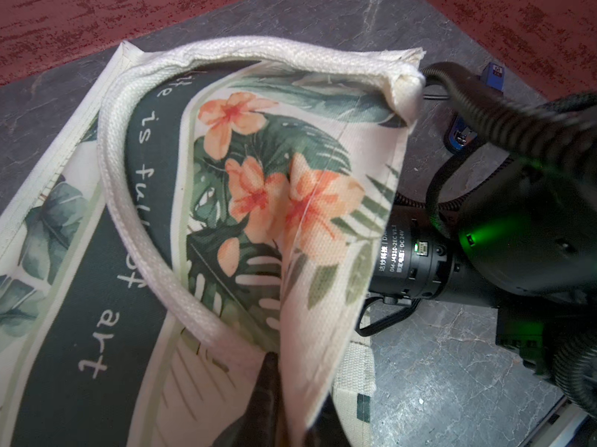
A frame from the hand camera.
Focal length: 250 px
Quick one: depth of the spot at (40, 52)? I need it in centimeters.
38.2
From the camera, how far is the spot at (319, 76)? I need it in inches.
5.2
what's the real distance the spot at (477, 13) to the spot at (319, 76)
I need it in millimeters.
608
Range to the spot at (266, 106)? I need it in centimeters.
13.2
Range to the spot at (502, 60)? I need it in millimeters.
513
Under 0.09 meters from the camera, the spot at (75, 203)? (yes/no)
no
